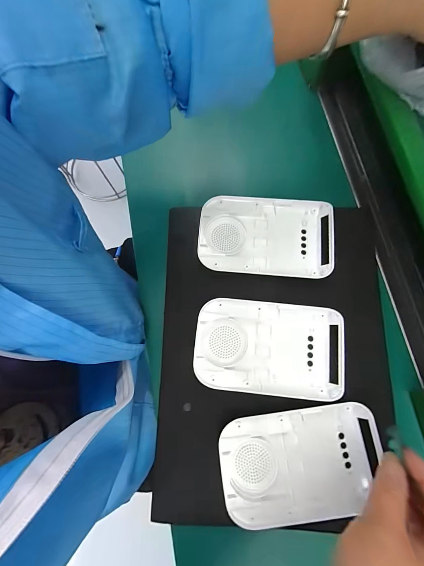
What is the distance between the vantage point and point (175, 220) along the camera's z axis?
1.059 feet

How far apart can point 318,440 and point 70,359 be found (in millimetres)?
257

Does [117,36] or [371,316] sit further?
[371,316]

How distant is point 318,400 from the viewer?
0.26 meters

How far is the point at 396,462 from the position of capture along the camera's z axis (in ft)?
0.64

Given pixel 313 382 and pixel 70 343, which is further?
pixel 313 382

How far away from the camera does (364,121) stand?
329mm

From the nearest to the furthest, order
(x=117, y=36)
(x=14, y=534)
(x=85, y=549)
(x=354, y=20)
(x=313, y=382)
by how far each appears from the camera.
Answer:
(x=14, y=534) → (x=117, y=36) → (x=354, y=20) → (x=313, y=382) → (x=85, y=549)

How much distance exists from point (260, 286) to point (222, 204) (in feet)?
0.39

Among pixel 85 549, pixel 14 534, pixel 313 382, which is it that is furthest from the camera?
pixel 85 549

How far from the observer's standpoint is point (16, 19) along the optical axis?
0.12 metres

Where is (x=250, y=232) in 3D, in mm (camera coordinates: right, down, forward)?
(48, -62, 311)

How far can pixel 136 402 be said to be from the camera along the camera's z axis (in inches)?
13.00

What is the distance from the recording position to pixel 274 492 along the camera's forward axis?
9.77 inches

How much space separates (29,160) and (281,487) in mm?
346

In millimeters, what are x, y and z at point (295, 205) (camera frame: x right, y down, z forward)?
(104, -96, 311)

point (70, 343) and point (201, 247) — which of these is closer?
point (70, 343)

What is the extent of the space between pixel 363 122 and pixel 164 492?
51.2 cm

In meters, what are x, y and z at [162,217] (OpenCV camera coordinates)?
(-0.068, -0.090, 0.342)

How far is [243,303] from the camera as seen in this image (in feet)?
0.92

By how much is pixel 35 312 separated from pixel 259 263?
8.96 inches

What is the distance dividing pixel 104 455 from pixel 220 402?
158 millimetres

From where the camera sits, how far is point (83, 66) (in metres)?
0.14
